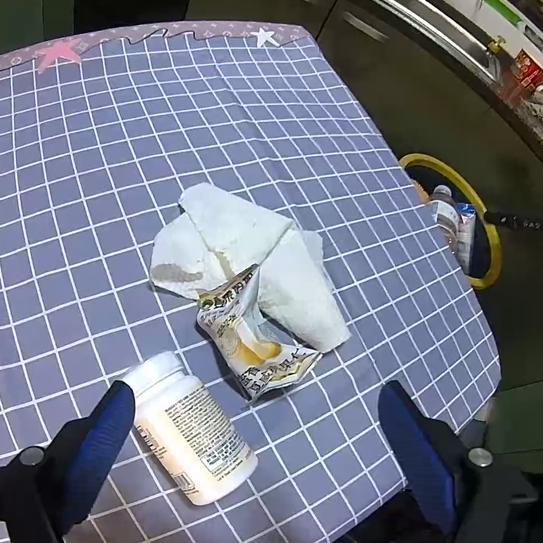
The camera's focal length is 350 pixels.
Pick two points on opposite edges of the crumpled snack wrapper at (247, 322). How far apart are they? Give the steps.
True span ~ 7.7 cm
Endpoints: (222, 285), (289, 385)
Span in the image = sqrt((289 - 222)**2 + (385 - 285)**2) = 120 px
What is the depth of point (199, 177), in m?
0.28
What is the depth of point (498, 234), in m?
0.73
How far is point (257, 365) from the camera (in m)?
0.20
